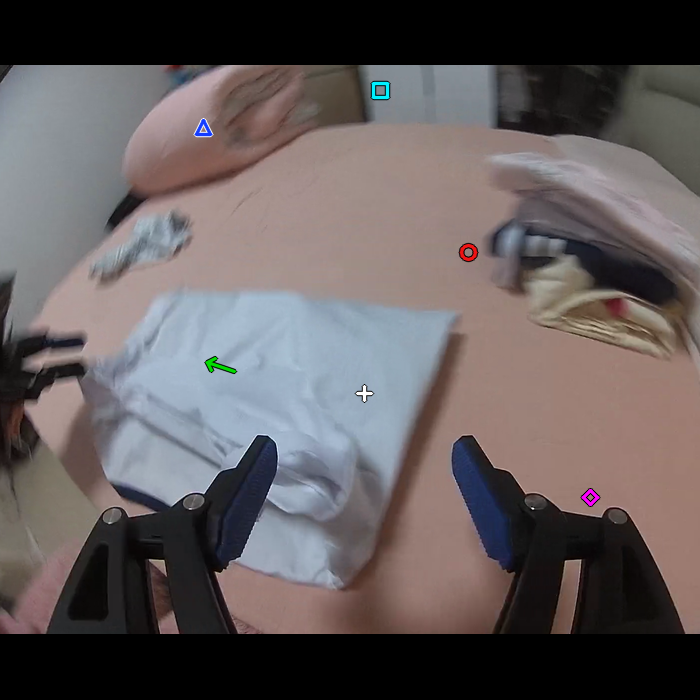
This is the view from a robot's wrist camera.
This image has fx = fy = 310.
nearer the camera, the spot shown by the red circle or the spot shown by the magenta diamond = spot shown by the magenta diamond
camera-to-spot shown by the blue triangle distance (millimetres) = 614
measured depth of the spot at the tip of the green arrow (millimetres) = 284
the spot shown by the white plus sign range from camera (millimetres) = 226
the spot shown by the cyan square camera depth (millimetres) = 1298
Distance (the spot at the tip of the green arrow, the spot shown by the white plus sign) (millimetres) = 164
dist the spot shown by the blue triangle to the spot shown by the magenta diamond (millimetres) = 1036
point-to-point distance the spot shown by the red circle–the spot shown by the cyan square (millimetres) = 1670
